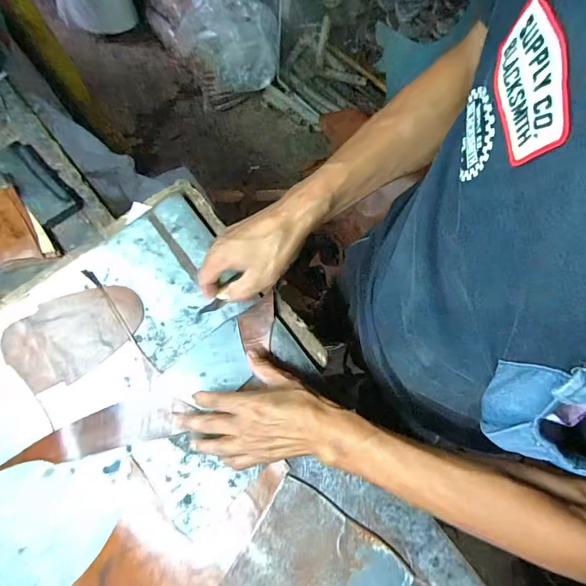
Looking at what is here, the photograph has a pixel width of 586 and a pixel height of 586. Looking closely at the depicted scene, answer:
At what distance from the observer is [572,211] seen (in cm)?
18.0

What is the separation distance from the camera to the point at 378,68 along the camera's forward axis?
1.53 metres

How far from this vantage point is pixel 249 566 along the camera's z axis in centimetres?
40.8

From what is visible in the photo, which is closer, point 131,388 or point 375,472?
point 375,472

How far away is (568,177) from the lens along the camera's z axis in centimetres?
17.9

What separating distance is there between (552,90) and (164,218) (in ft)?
1.48

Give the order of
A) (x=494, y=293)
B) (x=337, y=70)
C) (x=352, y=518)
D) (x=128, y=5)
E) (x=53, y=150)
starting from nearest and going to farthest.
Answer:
(x=494, y=293) < (x=352, y=518) < (x=53, y=150) < (x=337, y=70) < (x=128, y=5)

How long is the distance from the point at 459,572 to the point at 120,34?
2.28m

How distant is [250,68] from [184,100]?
38.9cm

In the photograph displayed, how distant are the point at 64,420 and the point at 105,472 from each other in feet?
0.25

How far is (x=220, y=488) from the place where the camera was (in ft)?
1.44

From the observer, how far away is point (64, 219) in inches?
22.37

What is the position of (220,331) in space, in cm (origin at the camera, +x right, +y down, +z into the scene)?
(-8.5, 4.8, 48.2)

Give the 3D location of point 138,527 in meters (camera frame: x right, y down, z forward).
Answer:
(-0.164, 0.253, 0.434)

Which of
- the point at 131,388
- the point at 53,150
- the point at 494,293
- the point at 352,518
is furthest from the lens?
the point at 53,150

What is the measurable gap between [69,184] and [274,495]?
509mm

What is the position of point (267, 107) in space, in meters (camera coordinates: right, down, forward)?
(-0.101, -0.803, 1.704)

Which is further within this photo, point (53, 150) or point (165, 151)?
point (165, 151)

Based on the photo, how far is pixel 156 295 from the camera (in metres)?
0.50

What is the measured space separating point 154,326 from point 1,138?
0.40 m

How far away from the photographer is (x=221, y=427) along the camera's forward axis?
40.3 centimetres

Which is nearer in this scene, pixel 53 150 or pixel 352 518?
pixel 352 518

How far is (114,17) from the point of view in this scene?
5.958ft
